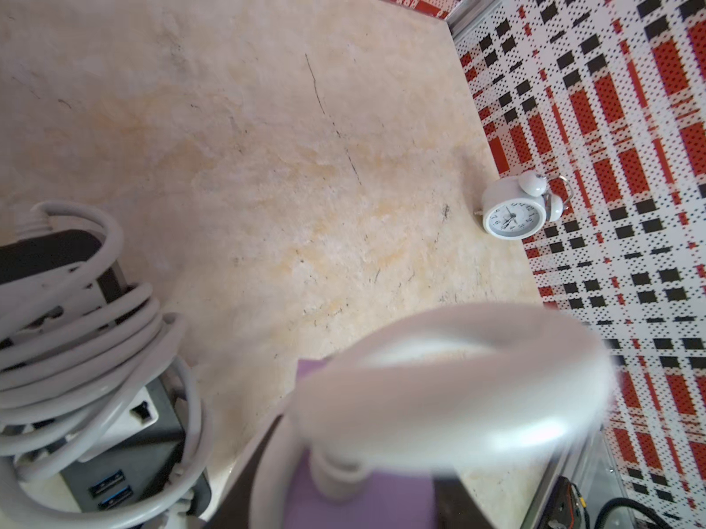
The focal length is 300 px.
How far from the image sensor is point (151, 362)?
142mm

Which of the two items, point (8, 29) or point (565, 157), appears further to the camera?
point (565, 157)

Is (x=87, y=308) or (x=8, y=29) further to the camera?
(x=8, y=29)

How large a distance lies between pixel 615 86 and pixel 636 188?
15.4 cm

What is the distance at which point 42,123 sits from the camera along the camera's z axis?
0.600 feet

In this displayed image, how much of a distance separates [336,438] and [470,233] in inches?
17.41

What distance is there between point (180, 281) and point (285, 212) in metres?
0.105

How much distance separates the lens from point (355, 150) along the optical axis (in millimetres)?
347

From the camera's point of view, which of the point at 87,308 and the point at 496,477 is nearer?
the point at 87,308

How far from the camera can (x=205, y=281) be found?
0.224 m

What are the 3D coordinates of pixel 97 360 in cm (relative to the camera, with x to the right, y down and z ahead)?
(-11.4, 4.0, 13.0)

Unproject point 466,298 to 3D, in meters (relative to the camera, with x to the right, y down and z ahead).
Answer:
(0.159, 0.045, 0.424)

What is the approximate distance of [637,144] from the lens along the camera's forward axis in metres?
0.477

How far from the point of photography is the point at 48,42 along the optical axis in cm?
19.2

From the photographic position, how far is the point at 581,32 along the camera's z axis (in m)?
0.487

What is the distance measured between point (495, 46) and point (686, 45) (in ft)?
0.880

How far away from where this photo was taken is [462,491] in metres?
0.066

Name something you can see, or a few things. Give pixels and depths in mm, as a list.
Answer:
- black power strip (9, 266): 119 mm
